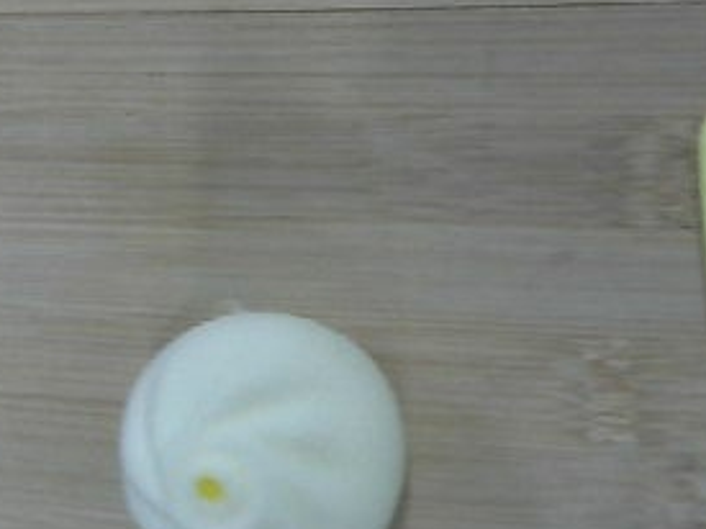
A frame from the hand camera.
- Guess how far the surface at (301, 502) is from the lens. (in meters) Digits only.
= 0.232
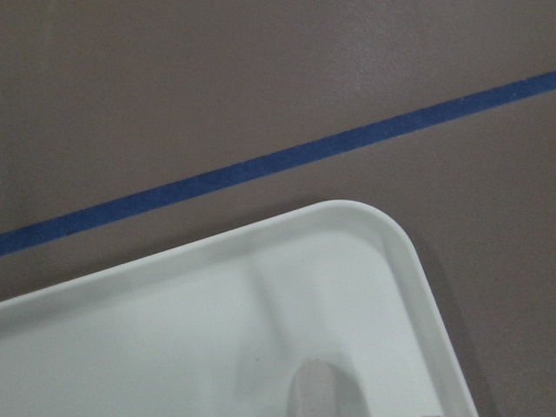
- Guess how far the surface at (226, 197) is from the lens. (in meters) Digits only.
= 0.189
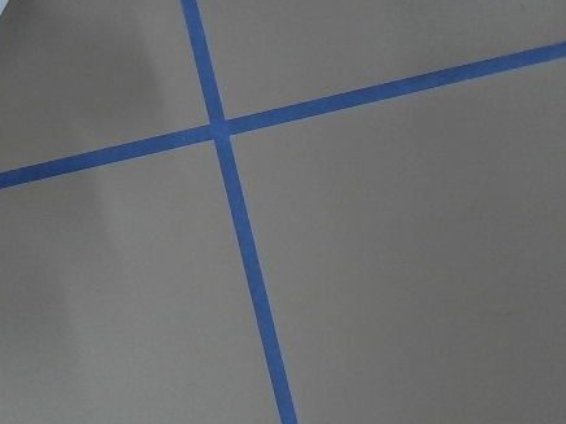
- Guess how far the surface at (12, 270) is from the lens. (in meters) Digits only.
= 0.368
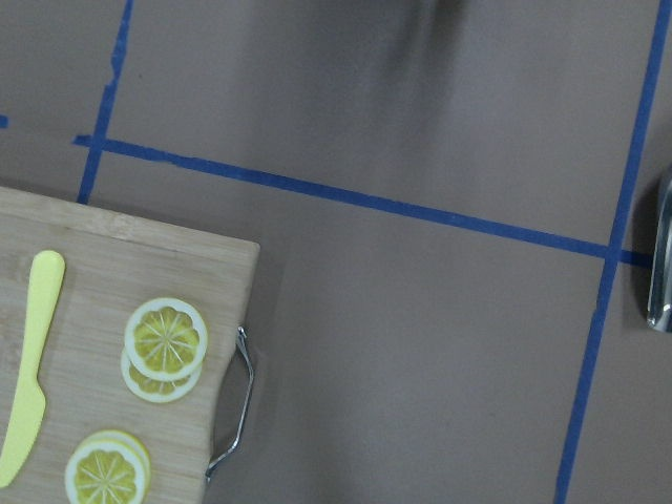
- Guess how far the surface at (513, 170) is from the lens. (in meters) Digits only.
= 0.373
